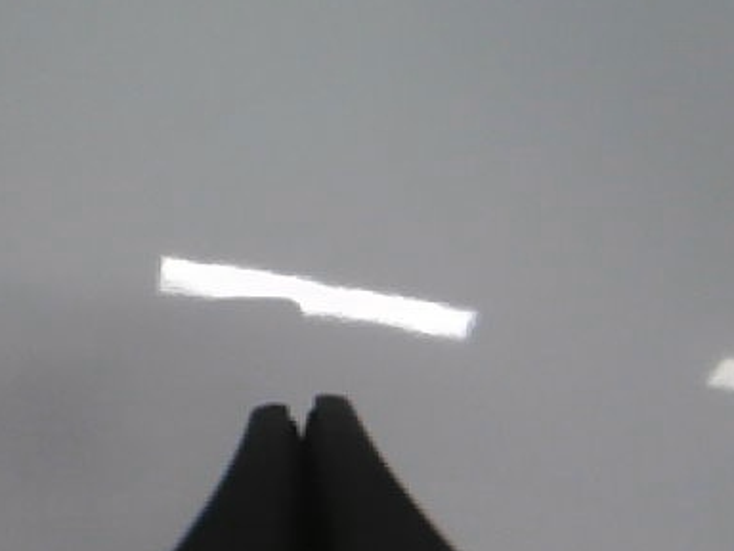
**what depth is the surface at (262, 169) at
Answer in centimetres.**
20.8

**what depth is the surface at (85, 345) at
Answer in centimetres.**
20.7

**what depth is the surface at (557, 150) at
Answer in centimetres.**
21.5

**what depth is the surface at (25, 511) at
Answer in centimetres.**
20.6

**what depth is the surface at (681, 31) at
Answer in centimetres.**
21.6

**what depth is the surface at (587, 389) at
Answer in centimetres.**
22.1

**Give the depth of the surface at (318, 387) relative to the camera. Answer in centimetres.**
21.3

